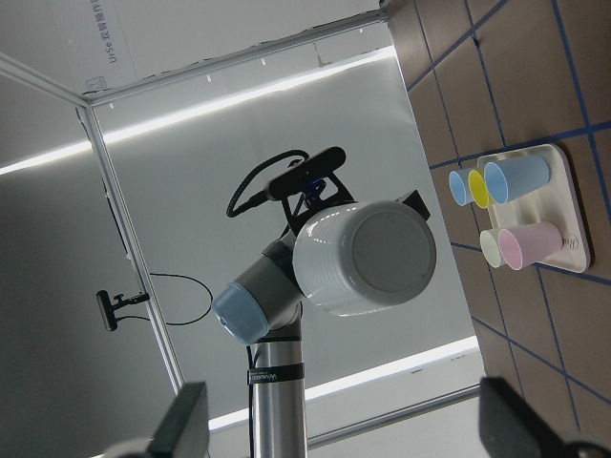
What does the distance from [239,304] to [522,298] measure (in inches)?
28.26

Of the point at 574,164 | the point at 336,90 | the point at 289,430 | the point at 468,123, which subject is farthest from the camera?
the point at 336,90

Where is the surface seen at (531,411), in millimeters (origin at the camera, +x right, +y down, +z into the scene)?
(61, 50, 120)

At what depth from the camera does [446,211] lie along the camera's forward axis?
1302mm

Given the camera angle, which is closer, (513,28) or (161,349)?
(513,28)

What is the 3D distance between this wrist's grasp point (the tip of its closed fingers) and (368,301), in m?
0.126

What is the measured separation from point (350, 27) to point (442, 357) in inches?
78.08

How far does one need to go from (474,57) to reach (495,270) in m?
0.502

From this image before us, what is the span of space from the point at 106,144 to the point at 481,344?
4.192 feet

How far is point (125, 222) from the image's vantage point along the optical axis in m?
1.316

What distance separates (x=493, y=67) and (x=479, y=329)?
79.7cm

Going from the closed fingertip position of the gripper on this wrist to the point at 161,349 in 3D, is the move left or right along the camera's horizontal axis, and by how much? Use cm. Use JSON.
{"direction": "left", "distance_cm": 46.2}

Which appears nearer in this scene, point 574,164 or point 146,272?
point 574,164

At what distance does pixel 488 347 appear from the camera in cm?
129.1

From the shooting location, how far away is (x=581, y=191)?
0.683m

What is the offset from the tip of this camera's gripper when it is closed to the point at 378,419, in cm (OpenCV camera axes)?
(22.0, 56.4, 128.9)

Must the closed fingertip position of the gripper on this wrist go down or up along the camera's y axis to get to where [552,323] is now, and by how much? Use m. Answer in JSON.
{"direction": "down", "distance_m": 0.134}

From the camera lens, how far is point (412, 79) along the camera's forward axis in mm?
1246

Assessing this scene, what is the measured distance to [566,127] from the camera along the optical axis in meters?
0.672

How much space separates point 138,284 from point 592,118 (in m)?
1.201

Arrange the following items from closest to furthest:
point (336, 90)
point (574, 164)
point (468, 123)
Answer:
point (574, 164)
point (468, 123)
point (336, 90)

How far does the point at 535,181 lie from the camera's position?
0.741 metres

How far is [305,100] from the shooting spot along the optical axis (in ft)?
8.150

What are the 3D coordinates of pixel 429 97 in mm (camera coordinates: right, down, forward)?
(319, -345, 1166)

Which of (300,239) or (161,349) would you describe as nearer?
(300,239)

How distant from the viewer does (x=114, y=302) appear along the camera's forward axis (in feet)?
4.393

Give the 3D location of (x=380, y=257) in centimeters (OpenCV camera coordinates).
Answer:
(4.7, 1.8, 28.5)
